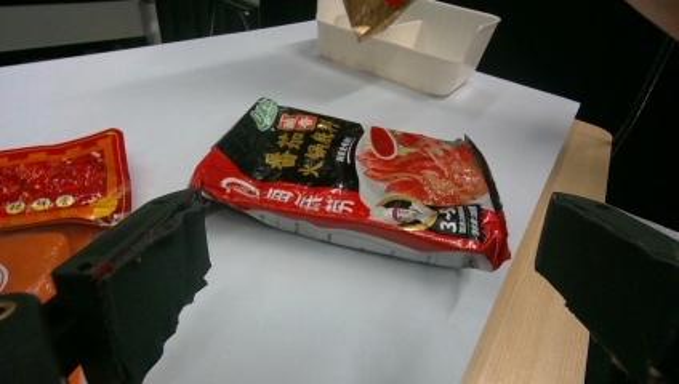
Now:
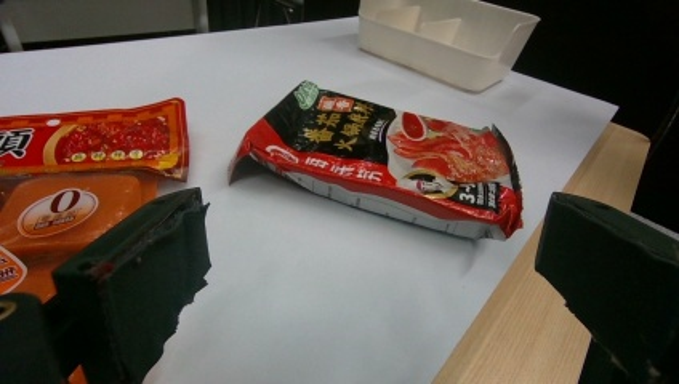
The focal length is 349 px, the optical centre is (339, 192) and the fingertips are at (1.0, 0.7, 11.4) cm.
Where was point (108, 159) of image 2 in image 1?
[28, 210]
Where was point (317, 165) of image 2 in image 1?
[281, 199]
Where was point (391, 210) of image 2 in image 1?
[366, 244]
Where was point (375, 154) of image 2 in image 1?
[344, 179]
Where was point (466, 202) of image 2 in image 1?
[448, 232]
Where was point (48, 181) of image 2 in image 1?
out of view
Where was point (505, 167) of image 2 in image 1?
[483, 184]
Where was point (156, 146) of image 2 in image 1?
[90, 188]
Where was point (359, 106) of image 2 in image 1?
[323, 123]
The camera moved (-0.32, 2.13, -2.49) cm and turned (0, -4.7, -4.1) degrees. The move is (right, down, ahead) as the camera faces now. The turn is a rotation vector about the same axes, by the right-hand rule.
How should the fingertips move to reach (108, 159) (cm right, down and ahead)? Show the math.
In image 1: (28, 210)
Lens distortion: small
Without the rotation = (28, 210) rotated by (0, 4.7, 4.1) degrees = (76, 189)
Shift in x = 76 - 108 = -32 px
Pixels from centre = 76 - 339 = -263 px
Depth = (focal length * move right - pixels from centre * move ahead) / shift = (349 * (-0.32) - (-263) * (-2.49)) / (-32) = (-111.68 - 654.87) / (-32) = -766.55 / (-32) = 24.0 cm
Right of the camera ≈ -16.1 cm
Down from the camera ≈ -2.3 cm
From the fingertips = (right, down, depth) - fingertips = (-16.1, -2.3, 24.0) - (1.0, 0.7, 11.4) = (-17.1, -3.0, 12.6) cm
Would the fingertips close on that exact spot? no
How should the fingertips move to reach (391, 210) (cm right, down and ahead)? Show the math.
In image 1: (366, 244)
Lens distortion: small
Without the rotation = (366, 244) rotated by (0, 4.7, 4.1) degrees = (391, 247)
Shift in y = 247 - 210 = 37 px
Pixels from centre = 247 - 192 = 55 px
Depth = (focal length * move down - pixels from centre * move ahead) / shift = (349 * 2.13 - 55 * (-2.49)) / 37 = (743.37 - (-136.95)) / 37 = 880.32 / 37 = 23.8 cm
Right of the camera = (x - centre x) * depth / focal length = (391 - 339) * 23.8 / 349 = 3.5 cm
Down from the camera = (y - centre y) * depth / focal length = (210 - 192) * 23.8 / 349 = 1.2 cm
From the fingertips = (right, down, depth) - fingertips = (3.5, 1.2, 23.8) - (1.0, 0.7, 11.4) = (2.5, 0.5, 12.4) cm
Would the fingertips close on that exact spot? no
